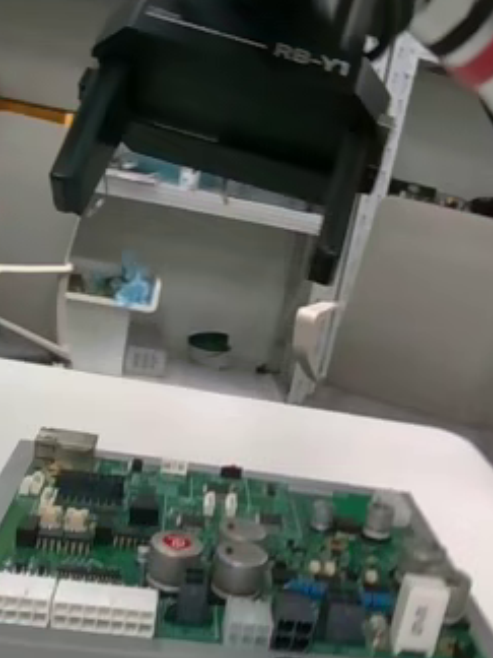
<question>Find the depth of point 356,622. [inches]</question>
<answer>9.9</answer>
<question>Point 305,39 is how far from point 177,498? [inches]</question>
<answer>7.8</answer>
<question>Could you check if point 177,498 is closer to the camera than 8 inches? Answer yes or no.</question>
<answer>no</answer>
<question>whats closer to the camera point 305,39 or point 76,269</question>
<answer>point 305,39</answer>
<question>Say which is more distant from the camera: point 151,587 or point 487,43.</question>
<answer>point 487,43</answer>
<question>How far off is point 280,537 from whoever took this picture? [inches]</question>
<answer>12.7</answer>
